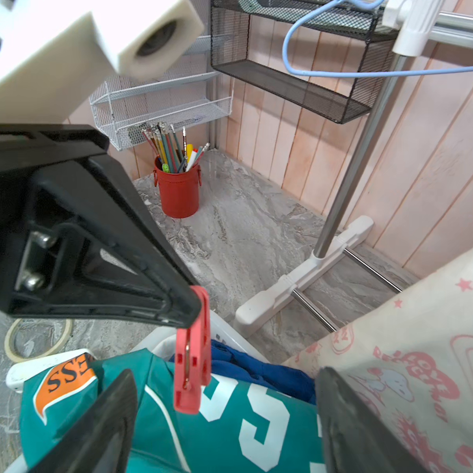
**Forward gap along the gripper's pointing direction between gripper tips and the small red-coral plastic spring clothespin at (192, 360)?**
Roughly 2.1cm

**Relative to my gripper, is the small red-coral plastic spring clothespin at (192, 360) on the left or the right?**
Left

